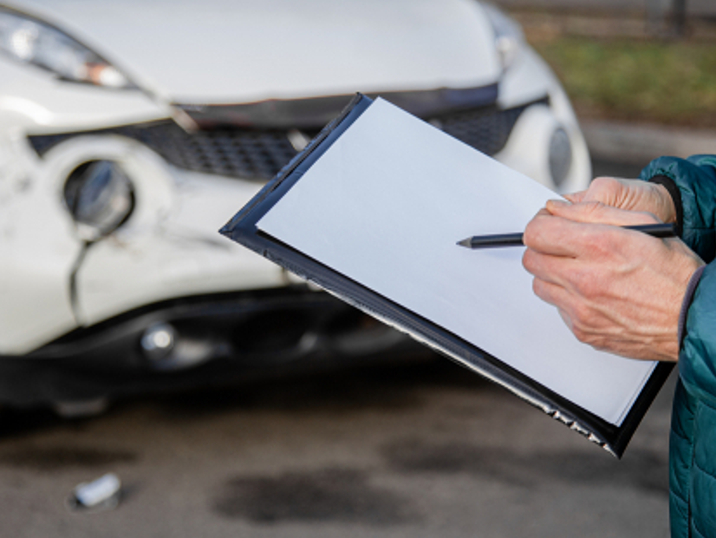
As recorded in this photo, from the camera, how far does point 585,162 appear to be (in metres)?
3.54

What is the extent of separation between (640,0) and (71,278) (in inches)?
426

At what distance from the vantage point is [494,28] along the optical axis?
3661 millimetres

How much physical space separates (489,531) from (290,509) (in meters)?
0.48

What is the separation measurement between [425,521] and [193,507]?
0.56 meters

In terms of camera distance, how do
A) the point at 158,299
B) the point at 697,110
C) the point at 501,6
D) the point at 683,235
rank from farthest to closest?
the point at 501,6 > the point at 697,110 > the point at 158,299 > the point at 683,235

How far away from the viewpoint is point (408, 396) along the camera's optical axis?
3.68 metres

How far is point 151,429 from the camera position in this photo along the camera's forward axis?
3.39m

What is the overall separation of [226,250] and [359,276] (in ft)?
5.07

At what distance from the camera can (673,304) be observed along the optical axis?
49.0 inches

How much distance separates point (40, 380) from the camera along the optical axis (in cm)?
287

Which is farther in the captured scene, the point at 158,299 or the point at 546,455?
the point at 546,455

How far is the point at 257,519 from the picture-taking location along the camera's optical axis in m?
2.92

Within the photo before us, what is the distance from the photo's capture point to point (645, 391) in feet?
4.65

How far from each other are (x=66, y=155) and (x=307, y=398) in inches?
47.3

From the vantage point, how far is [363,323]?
3054mm

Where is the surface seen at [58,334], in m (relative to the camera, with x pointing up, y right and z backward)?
(-0.15, -0.69, -2.79)

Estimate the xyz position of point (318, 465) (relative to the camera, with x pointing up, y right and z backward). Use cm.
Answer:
(-51, -10, -320)

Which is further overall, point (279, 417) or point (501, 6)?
point (501, 6)

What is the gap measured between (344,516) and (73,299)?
828 mm

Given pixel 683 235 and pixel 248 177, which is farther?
pixel 248 177

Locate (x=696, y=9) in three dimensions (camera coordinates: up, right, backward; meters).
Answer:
(2.37, 3.09, -11.23)

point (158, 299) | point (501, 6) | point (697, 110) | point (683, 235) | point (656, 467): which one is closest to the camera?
point (683, 235)
